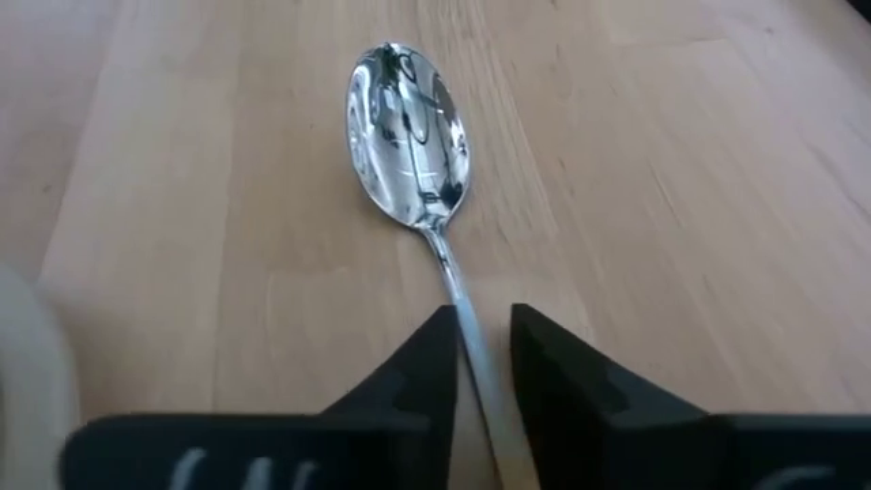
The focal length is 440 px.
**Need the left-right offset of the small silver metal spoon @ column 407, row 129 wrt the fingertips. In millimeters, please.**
From here, 18 mm to the left.

